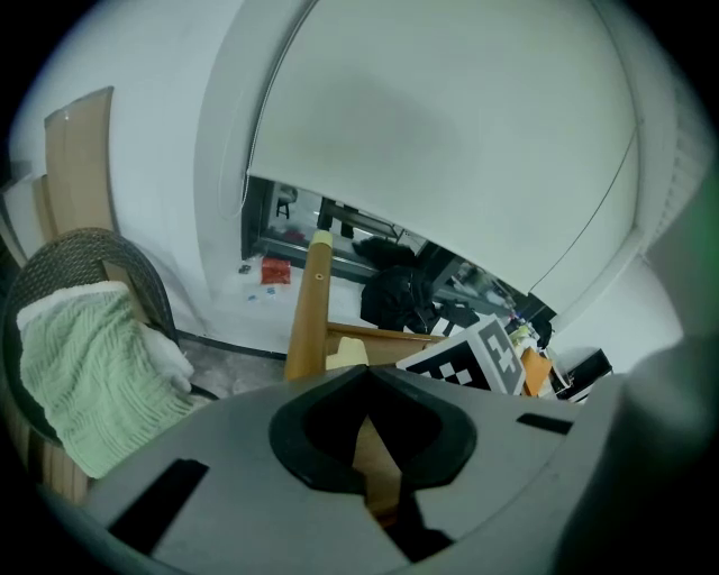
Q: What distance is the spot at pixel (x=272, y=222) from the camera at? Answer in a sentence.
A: The spot at pixel (x=272, y=222) sits 879 millimetres from the camera.
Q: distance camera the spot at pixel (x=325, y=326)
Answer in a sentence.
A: The camera is separated from the spot at pixel (x=325, y=326) by 135 millimetres.
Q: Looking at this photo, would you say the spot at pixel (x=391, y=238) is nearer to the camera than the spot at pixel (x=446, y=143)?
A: no
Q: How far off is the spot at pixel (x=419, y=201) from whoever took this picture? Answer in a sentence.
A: The picture puts the spot at pixel (x=419, y=201) at a depth of 507 millimetres.
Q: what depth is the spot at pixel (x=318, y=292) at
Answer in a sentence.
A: The camera sees the spot at pixel (x=318, y=292) at a depth of 140 millimetres.
